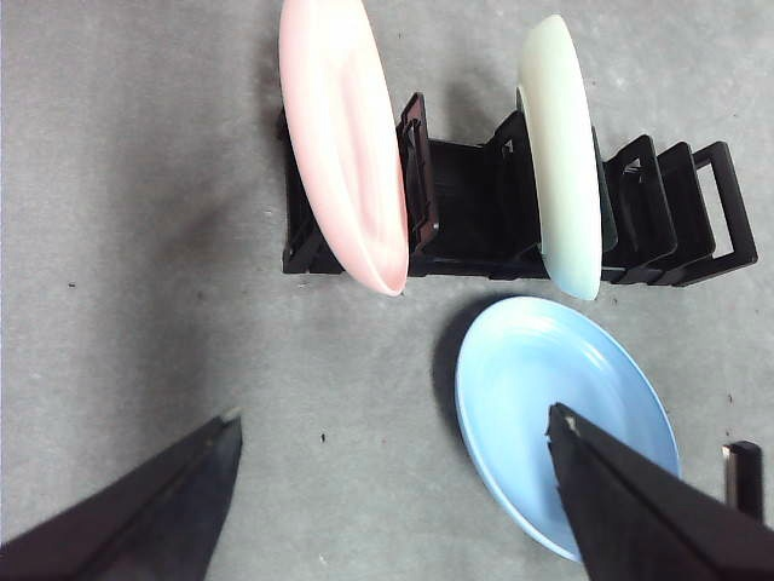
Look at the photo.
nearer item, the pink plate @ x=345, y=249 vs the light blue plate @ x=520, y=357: The pink plate.
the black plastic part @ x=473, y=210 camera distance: 460 mm.
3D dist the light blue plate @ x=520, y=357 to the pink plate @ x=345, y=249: 219 mm.
